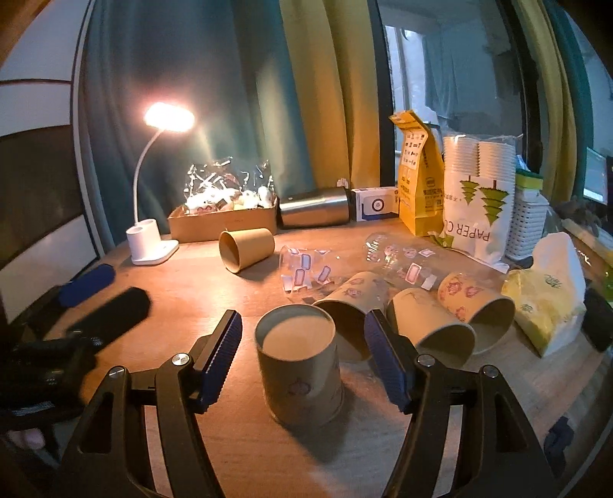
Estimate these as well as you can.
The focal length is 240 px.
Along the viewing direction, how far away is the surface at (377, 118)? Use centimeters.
46.4 centimeters
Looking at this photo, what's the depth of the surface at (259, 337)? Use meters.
0.142 meters
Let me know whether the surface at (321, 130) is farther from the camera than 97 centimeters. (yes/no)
No
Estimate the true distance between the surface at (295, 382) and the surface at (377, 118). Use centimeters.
54.4 centimeters
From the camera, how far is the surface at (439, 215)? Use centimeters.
42.0 centimeters
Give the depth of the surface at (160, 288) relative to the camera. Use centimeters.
34.0 centimeters
